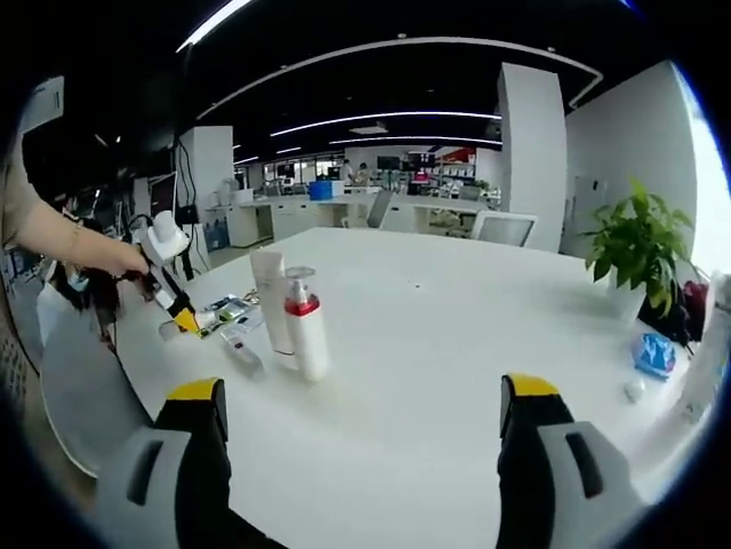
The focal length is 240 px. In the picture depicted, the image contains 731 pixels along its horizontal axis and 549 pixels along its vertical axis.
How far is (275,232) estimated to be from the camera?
3244 mm

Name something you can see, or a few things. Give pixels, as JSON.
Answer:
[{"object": "blue packet", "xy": [656, 355]}]

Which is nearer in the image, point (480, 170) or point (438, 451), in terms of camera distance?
point (438, 451)

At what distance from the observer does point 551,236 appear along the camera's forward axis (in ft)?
6.738

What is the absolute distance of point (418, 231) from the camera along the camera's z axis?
2.694m

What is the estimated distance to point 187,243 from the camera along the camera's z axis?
0.324 m

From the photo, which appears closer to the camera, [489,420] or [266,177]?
[489,420]

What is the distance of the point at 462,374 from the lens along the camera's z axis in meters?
0.319

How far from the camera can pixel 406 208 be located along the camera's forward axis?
2.370m

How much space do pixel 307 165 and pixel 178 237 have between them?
5719mm

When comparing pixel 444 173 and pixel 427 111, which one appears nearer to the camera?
pixel 427 111

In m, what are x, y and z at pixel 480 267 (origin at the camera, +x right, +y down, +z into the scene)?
(0.384, -0.024, 0.720)

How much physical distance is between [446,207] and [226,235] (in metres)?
3.531

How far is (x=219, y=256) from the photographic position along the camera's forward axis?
3.298m

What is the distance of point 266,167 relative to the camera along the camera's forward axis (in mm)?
5227

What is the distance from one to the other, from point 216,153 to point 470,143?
551.0 centimetres

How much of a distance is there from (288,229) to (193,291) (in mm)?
2629

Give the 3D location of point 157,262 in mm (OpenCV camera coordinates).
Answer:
(-317, -18, 270)
